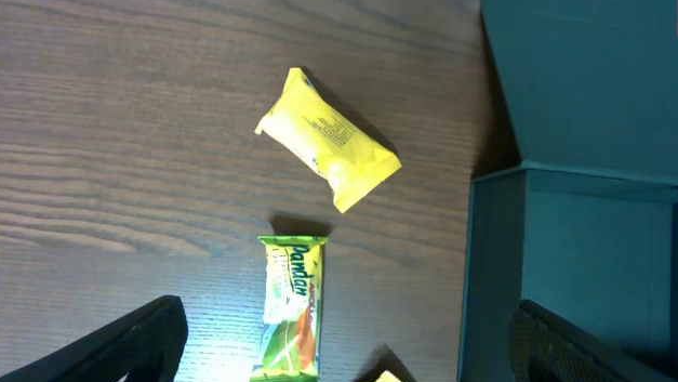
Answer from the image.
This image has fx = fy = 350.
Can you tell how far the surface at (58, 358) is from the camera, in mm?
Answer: 61
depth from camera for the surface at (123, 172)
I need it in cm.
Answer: 29.5
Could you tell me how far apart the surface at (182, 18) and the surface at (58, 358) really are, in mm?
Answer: 317
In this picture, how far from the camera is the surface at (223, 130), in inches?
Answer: 11.9
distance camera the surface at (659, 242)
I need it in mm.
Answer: 322
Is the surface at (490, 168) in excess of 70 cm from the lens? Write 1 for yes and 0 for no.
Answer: 0
